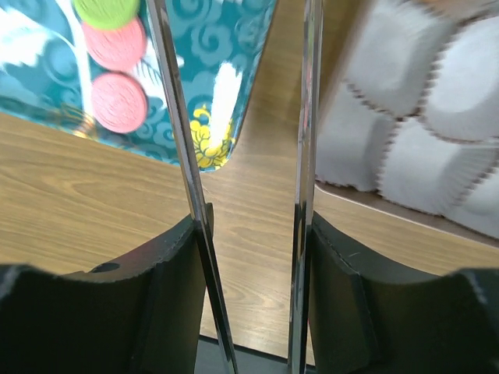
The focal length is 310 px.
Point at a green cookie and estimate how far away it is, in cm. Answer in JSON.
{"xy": [104, 15], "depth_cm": 19.9}
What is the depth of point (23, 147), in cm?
26.5
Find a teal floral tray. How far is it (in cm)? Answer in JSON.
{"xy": [49, 70], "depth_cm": 23.1}
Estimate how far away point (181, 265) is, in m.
0.088
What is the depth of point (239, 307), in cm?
32.1
